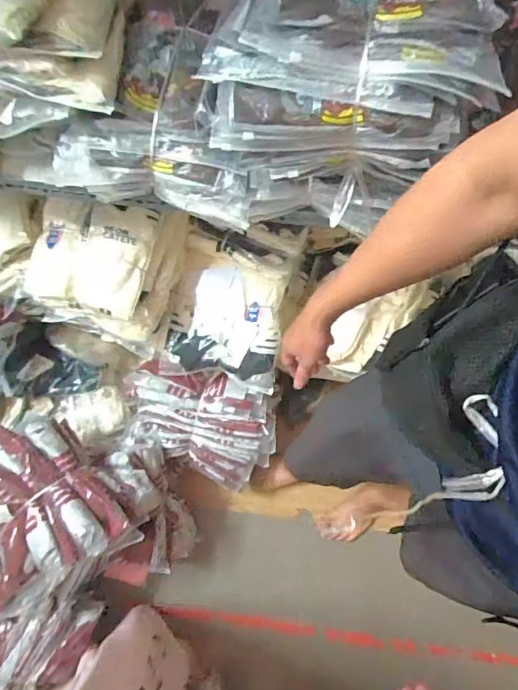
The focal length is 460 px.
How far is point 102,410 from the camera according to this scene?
3.952ft

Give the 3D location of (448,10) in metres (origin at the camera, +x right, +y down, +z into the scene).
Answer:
(0.186, -0.328, 0.453)

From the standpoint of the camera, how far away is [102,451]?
3.614ft

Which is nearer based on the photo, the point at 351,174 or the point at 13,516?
the point at 351,174

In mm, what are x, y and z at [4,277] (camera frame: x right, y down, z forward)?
(-564, -149, 1013)

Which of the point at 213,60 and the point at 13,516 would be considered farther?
the point at 13,516

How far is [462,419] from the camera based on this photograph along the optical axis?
385mm

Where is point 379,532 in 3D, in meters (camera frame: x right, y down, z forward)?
(0.318, 0.497, 1.194)

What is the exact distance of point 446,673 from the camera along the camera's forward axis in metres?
1.073

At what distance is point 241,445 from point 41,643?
23.05 inches

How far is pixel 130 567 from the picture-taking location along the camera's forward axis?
1.126 metres

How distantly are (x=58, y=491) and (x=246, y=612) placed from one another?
1.953 ft

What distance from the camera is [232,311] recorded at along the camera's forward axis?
3.263 ft

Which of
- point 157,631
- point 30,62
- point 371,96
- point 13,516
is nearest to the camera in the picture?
point 371,96

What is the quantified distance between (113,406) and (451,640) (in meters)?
1.031

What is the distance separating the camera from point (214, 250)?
1.011m

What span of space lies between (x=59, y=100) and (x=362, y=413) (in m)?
0.533

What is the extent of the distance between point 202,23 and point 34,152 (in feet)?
1.015

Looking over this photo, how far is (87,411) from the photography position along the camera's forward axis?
121.2 centimetres

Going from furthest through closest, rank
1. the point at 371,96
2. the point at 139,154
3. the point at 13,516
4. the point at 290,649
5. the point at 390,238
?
the point at 290,649 > the point at 13,516 > the point at 139,154 > the point at 371,96 > the point at 390,238

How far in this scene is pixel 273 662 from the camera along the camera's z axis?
1109 millimetres

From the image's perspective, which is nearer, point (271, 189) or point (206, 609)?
point (271, 189)

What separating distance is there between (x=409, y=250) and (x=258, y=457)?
803 mm
